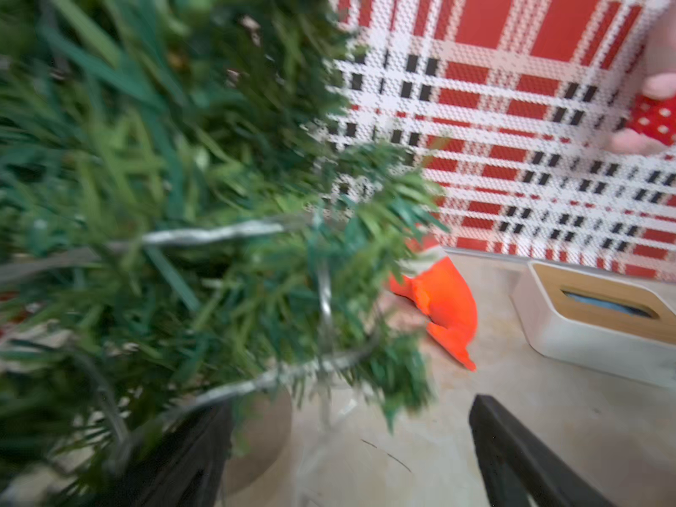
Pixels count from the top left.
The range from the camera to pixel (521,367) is 33.5 cm.
